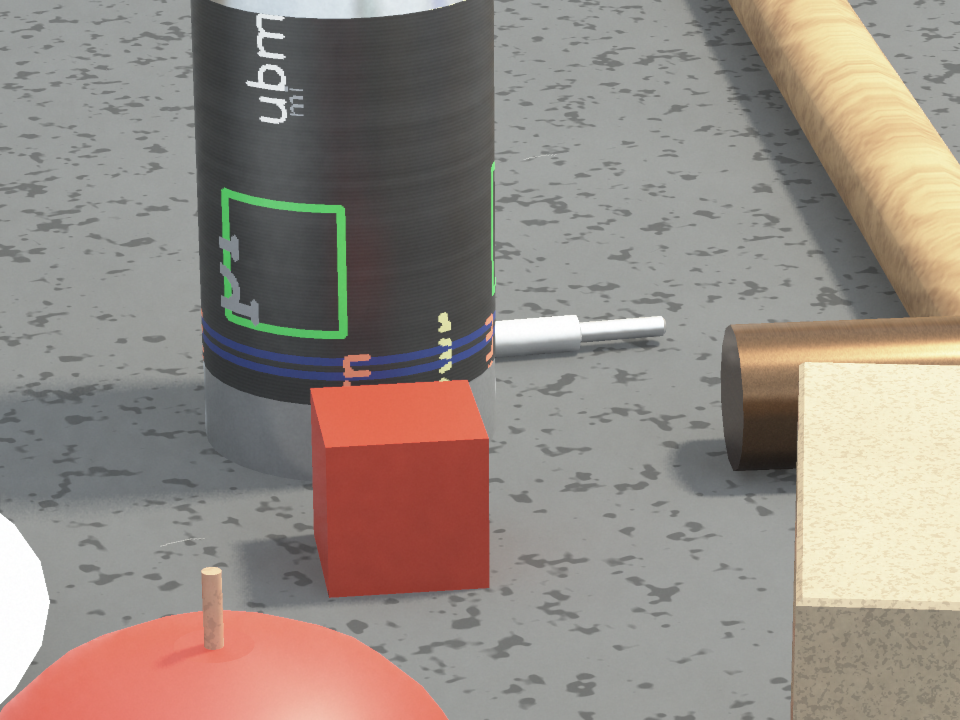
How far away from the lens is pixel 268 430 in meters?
0.696

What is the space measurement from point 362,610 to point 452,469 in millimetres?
28

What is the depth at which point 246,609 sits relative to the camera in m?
0.644

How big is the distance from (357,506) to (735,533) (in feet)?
0.237

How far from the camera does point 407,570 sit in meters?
0.648

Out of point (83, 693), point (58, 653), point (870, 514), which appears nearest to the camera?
point (83, 693)

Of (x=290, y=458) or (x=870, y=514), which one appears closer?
(x=870, y=514)

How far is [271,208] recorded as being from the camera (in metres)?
0.680

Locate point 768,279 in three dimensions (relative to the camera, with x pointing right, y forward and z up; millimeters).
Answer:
(60, 797, 17)

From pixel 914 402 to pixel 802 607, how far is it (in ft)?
0.231

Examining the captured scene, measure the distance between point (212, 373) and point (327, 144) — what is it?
56 millimetres

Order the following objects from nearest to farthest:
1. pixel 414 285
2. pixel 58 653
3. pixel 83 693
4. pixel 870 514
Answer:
pixel 83 693 < pixel 870 514 < pixel 58 653 < pixel 414 285

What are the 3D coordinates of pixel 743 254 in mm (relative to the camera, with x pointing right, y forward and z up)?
(56, 812, 22)

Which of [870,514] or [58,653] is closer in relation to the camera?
[870,514]

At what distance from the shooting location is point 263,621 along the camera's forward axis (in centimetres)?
48.7

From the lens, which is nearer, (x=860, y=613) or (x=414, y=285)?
(x=860, y=613)

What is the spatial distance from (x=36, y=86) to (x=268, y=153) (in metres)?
0.265

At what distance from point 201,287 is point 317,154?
1.81 inches

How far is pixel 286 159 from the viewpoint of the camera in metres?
0.675

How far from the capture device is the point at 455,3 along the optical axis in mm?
673

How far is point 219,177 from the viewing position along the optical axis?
0.686 meters

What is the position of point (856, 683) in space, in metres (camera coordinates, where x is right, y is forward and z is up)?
(0.047, 0.482, -0.041)

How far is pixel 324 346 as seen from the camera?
0.686m
